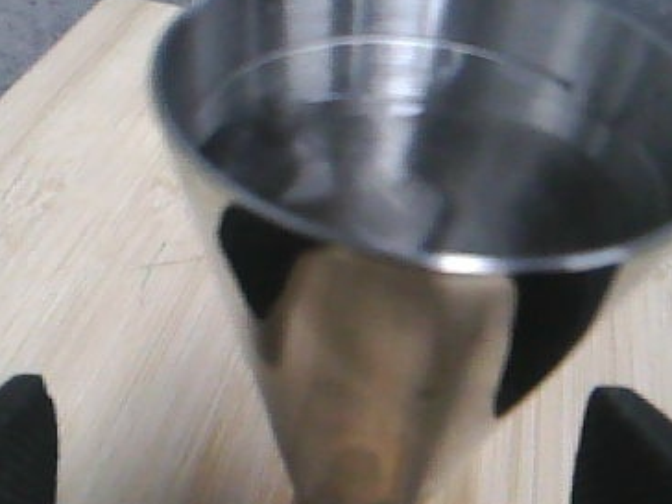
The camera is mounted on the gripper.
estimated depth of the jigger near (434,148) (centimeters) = 12.7
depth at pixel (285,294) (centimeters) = 8.8
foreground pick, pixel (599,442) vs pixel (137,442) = pixel (599,442)
